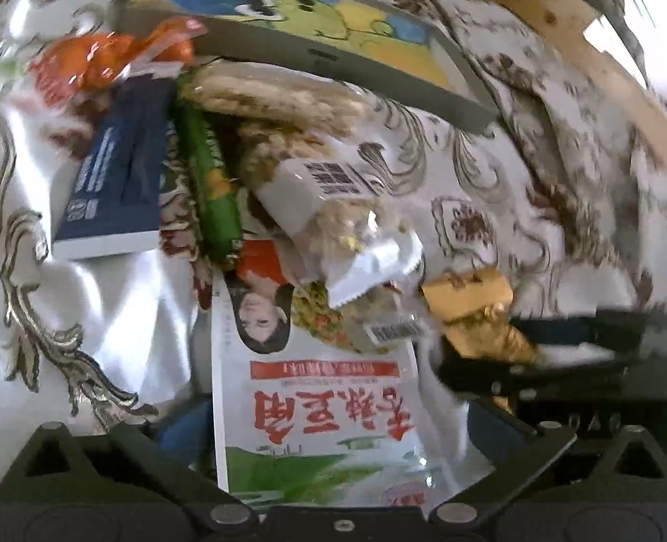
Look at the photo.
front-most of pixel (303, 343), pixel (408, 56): pixel (303, 343)
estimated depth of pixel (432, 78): 405 millimeters
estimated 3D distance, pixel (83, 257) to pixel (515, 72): 563 millimeters
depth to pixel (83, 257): 123 millimeters
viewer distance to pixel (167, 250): 144 millimeters
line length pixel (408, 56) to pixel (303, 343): 413 millimeters
